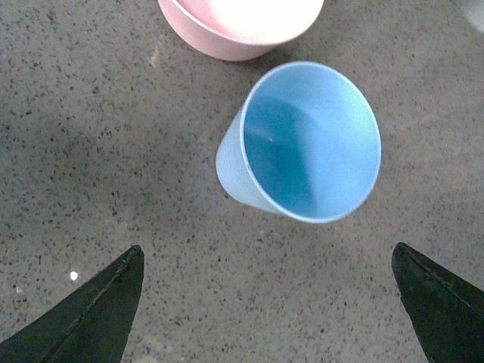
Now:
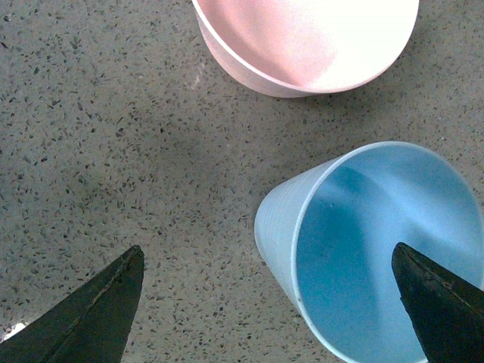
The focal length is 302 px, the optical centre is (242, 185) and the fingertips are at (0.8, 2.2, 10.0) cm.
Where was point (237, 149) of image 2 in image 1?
[196, 103]
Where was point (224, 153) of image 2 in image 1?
[186, 106]
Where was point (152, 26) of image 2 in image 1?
[117, 3]
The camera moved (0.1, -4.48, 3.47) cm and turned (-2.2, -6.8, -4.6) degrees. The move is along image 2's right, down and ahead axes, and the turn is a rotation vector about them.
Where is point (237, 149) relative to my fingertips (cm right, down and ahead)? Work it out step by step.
Same point in image 1: (196, 103)
Lens distortion: small
Corrected for the turn = (196, 103) rotated by (2.2, 6.8, 4.6) degrees = (239, 89)
Parallax in y = 89 - 149 = -60 px
Pixels from centre = 89 - 185 = -96 px
Depth = (focal length * move down - pixels from centre * move ahead) / parallax = (302 * (-4.48) - (-96) * 3.47) / (-60) = (-1352.96 - (-333.12)) / (-60) = -1019.84 / (-60) = 17.0 cm
Right of the camera = (x - centre x) * depth / focal length = (237 - 242) * 17.0 / 302 = -0.3 cm
Down from the camera = (y - centre y) * depth / focal length = (149 - 185) * 17.0 / 302 = -2.0 cm
From the fingertips = (right, down, depth) - fingertips = (-0.3, -2.0, 17.0) - (0.8, 2.2, 10.0) = (-1.1, -4.2, 7.0) cm
Between the fingers? no
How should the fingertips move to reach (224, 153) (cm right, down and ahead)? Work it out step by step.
Same point in image 1: (186, 106)
Lens distortion: small
Corrected for the turn = (186, 106) rotated by (2.2, 6.8, 4.6) degrees = (229, 92)
Parallax in y = 92 - 153 = -61 px
Pixels from centre = 92 - 185 = -93 px
Depth = (focal length * move down - pixels from centre * move ahead) / parallax = (302 * (-4.48) - (-93) * 3.47) / (-61) = (-1352.96 - (-322.71)) / (-61) = -1030.25 / (-61) = 16.9 cm
Right of the camera = (x - centre x) * depth / focal length = (224 - 242) * 16.9 / 302 = -1.0 cm
Down from the camera = (y - centre y) * depth / focal length = (153 - 185) * 16.9 / 302 = -1.8 cm
From the fingertips = (right, down, depth) - fingertips = (-1.0, -1.8, 16.9) - (0.8, 2.2, 10.0) = (-1.8, -4.0, 6.9) cm
Between the fingers? no
